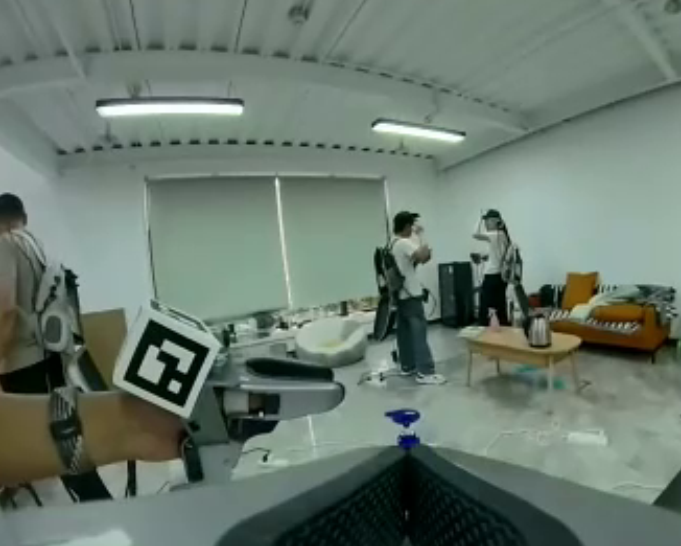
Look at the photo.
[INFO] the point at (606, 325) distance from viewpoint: 2.3 m.
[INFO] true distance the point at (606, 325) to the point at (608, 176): 1.8 m.
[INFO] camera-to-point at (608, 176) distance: 2.7 m.
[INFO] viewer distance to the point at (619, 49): 1.8 m.
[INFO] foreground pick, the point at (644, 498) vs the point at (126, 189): The point at (644, 498).
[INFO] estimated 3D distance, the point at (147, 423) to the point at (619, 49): 3.8 m.
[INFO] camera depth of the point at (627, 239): 2.6 m.
